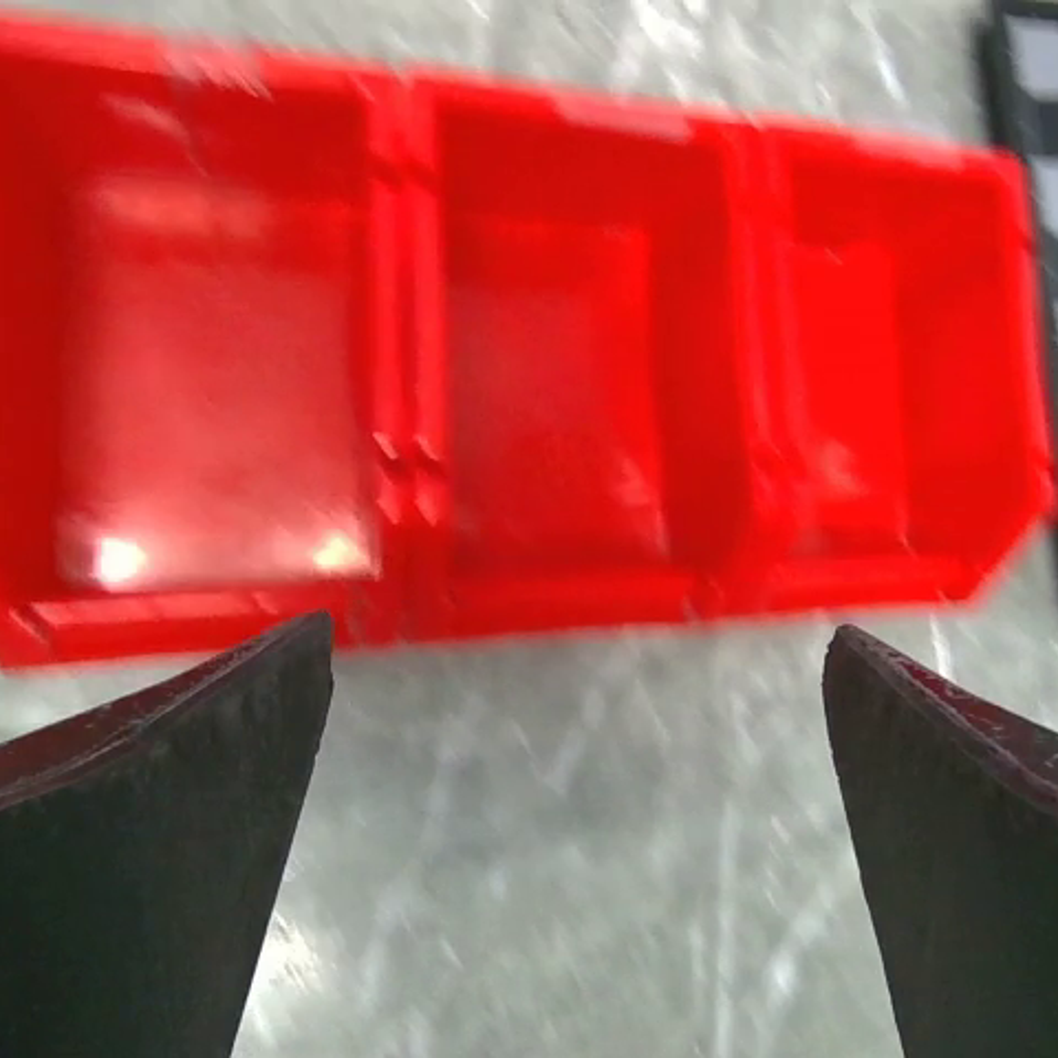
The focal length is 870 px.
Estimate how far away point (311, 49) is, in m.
0.331
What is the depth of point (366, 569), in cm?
32.3
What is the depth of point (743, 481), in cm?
29.7
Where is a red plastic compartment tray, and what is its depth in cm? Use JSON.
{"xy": [415, 353], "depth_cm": 25.7}
